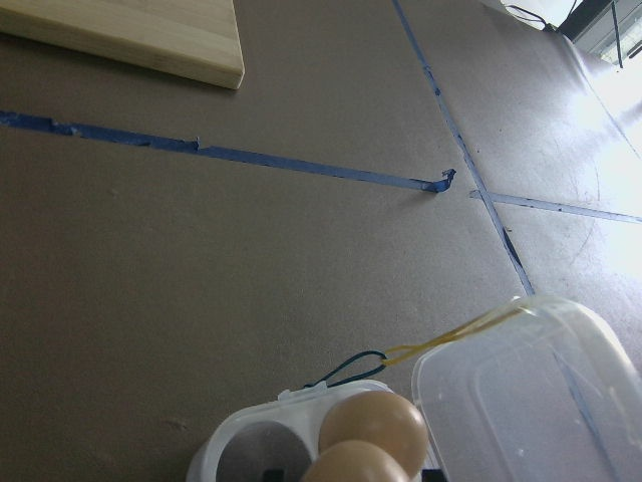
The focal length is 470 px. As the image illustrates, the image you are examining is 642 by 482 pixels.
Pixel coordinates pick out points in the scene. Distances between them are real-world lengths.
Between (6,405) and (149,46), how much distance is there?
226 mm

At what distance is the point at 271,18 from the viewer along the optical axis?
420mm

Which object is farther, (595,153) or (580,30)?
(580,30)

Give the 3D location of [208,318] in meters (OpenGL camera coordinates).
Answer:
(-0.058, -0.039, -0.241)

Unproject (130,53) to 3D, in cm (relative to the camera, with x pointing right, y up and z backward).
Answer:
(-12.3, 12.3, -30.1)

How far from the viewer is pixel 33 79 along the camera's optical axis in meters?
0.267

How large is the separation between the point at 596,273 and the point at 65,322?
0.457 m

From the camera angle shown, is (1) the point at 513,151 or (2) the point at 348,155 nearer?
(2) the point at 348,155

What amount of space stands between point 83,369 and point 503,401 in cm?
25.1

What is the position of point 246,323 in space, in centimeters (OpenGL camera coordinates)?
(-4.0, -4.3, -25.0)

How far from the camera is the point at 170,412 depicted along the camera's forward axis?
0.209 metres

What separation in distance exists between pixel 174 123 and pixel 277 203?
8.3 cm

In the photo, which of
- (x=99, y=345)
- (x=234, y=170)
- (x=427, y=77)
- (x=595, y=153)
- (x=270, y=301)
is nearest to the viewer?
(x=99, y=345)

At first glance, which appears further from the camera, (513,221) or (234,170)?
(513,221)

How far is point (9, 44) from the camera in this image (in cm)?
27.2

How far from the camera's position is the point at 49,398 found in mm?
190

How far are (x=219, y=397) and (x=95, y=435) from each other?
0.178 feet

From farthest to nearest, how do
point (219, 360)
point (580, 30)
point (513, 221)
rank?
point (580, 30), point (513, 221), point (219, 360)

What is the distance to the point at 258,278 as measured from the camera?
268 mm

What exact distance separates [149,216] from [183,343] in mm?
75

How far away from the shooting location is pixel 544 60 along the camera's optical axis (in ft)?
2.396

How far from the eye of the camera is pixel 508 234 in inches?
16.45

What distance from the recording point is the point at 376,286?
0.308 meters
